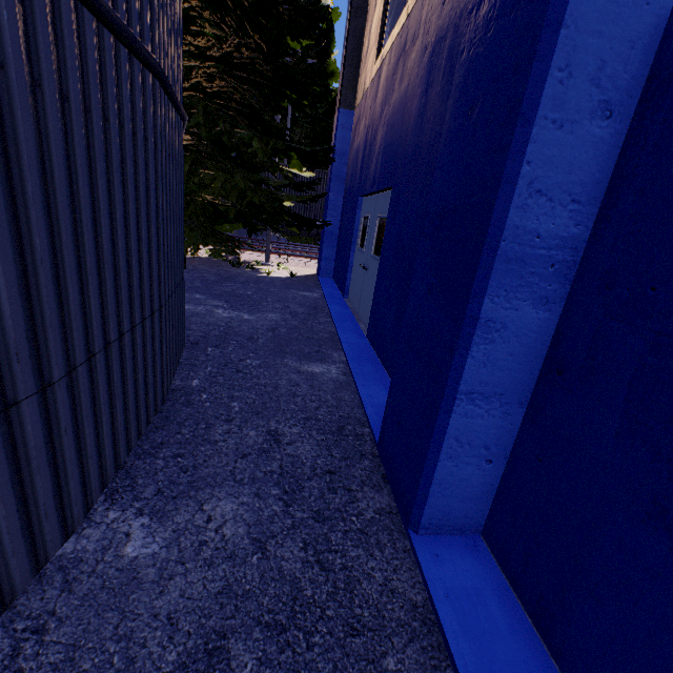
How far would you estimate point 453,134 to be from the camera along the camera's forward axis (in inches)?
83.6

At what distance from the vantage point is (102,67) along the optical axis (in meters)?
1.83

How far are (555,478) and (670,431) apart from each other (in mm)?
622

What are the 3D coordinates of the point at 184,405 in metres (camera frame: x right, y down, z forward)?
(-1.51, 0.68, 3.34)

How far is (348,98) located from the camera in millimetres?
9906

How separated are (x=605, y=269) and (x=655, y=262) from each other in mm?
217

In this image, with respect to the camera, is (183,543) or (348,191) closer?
(183,543)

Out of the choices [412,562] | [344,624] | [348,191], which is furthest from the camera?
[348,191]

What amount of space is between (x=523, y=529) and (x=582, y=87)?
2209mm

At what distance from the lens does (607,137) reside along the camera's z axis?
4.97ft

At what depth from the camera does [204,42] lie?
18.3 feet

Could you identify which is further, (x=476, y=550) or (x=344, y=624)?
(x=476, y=550)

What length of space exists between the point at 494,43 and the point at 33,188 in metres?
2.31

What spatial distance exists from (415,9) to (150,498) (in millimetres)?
6806

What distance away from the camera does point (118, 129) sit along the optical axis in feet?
6.69

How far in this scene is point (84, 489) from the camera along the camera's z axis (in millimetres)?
2025

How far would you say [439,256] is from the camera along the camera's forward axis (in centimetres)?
217

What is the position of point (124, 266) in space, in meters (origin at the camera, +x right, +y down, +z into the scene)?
(-1.43, -0.47, 2.27)

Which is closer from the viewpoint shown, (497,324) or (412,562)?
(497,324)

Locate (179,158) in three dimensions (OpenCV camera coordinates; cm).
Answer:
(-170, -193, 364)

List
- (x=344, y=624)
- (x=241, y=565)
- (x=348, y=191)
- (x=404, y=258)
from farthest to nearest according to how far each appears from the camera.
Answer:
(x=348, y=191) → (x=404, y=258) → (x=241, y=565) → (x=344, y=624)

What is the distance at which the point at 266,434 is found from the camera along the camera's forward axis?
3076 millimetres

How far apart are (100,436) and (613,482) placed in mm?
2787
